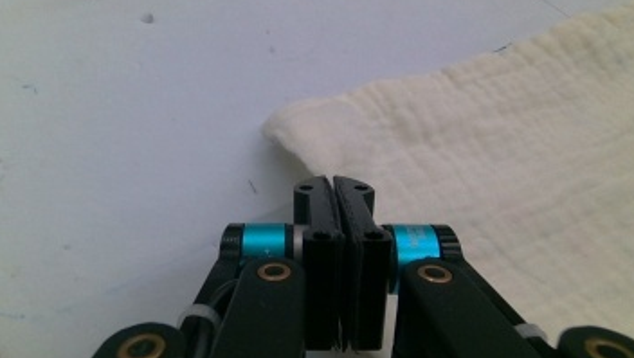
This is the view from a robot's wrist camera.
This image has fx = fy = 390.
Prompt: How far away does the spot at (235,139) sit from the point where this was shot? Roughly is fine. Don't use digits.
Response: Six inches.

Prompt: Which one is more distant from the lens: the spot at (98,231) or the spot at (404,74)?
Response: The spot at (404,74).

Prompt: How far away does the spot at (72,150) sit from the point where this was shot? Roughly is fine. Don't use digits.
Response: Five inches.

Prompt: Which is further off, the spot at (58,337) or the spot at (489,267)?
Response: The spot at (489,267).

